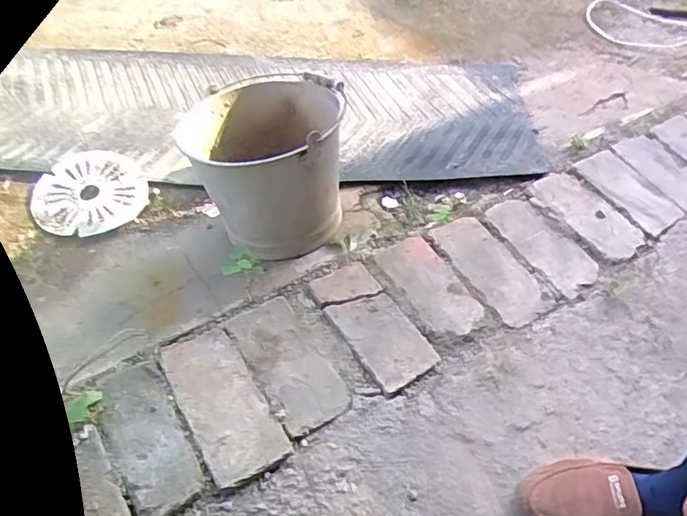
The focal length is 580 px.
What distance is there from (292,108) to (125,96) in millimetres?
583

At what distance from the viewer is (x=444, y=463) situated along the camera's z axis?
81.1 cm

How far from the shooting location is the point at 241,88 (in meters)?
1.138

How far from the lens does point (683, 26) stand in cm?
165.7

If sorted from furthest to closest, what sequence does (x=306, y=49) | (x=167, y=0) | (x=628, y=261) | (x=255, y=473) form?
(x=167, y=0), (x=306, y=49), (x=628, y=261), (x=255, y=473)

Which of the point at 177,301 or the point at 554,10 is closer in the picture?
the point at 177,301

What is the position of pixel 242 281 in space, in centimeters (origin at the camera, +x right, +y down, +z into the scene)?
(-18.0, 4.1, 103.8)

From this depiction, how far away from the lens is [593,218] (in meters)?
1.098

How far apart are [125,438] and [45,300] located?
40.1 centimetres

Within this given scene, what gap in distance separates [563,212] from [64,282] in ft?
3.132

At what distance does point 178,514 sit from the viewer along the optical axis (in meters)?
0.762

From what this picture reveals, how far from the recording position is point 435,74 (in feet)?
5.082

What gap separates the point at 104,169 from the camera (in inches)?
50.18

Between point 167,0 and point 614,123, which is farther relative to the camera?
point 167,0

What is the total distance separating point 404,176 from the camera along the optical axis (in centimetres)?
125.6

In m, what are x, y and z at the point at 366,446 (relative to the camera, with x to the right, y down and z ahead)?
(0.032, 0.267, 0.827)

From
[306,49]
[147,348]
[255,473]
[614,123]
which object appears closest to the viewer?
[255,473]

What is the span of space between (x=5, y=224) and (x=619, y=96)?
142.1cm

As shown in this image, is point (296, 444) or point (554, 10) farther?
point (554, 10)

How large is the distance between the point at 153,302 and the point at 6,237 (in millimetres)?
379

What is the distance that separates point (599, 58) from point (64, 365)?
1.470 meters

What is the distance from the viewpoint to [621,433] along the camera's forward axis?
33.01 inches

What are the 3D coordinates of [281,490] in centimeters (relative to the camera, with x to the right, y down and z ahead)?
(-8.4, 31.4, 78.8)
